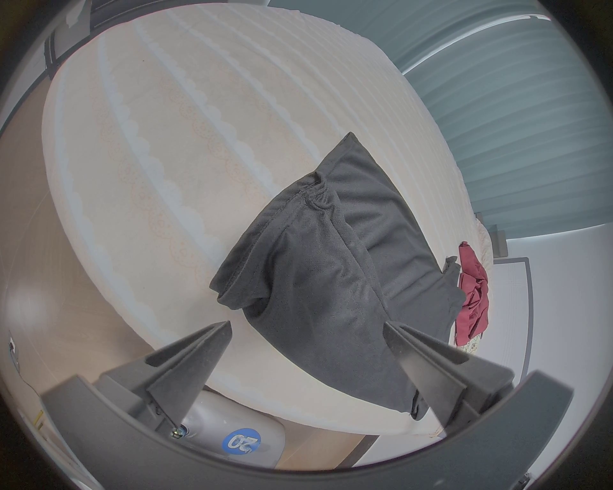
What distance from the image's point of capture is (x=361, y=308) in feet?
0.604

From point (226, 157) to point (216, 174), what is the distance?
0.020 m

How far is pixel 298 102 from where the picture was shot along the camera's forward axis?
0.181 meters

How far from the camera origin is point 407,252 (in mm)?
252

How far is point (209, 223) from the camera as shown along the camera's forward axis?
12.1 centimetres

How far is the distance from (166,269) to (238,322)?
7.0 centimetres

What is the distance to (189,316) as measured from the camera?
105 mm

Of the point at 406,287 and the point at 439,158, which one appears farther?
the point at 439,158

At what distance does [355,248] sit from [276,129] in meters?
0.163

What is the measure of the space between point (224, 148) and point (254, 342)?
175 millimetres

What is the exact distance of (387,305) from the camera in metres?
0.212

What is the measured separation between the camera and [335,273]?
0.169 m

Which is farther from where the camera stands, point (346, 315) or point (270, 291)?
point (346, 315)

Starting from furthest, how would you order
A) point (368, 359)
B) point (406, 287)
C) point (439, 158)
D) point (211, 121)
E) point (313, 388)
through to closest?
1. point (439, 158)
2. point (406, 287)
3. point (368, 359)
4. point (313, 388)
5. point (211, 121)

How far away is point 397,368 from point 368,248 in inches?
8.76

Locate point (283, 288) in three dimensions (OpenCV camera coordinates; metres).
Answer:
(-0.019, 0.038, 0.138)

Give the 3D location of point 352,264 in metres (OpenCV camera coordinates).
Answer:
(0.054, 0.022, 0.184)

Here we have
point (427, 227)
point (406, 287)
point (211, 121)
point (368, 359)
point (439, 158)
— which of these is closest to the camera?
point (211, 121)

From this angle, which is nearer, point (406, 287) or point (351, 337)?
point (351, 337)

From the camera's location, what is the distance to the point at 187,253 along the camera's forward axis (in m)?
0.110

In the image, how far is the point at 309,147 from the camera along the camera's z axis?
0.592ft

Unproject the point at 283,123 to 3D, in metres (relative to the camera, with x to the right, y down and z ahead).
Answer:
(-0.025, -0.141, 0.166)

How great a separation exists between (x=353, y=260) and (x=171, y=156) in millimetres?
208
